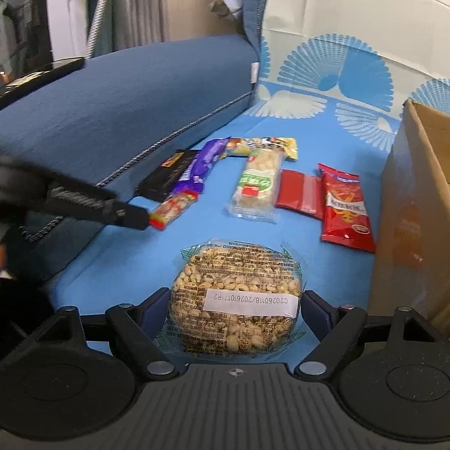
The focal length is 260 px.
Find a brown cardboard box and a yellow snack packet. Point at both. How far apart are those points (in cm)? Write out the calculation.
Brown cardboard box: at (432, 194), depth ≈ 12.4 cm
Yellow snack packet: at (238, 147), depth ≈ 36.1 cm
Gap across the image ≈ 15.4 cm
Depth gap = 36.1 - 12.4 = 23.7 cm
Total distance = √(gap across the image² + depth gap²) = √(15.4² + 23.7²) = 28.3 cm
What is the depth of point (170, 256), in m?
0.24
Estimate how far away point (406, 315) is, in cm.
7.8
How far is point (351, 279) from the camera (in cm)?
22.7
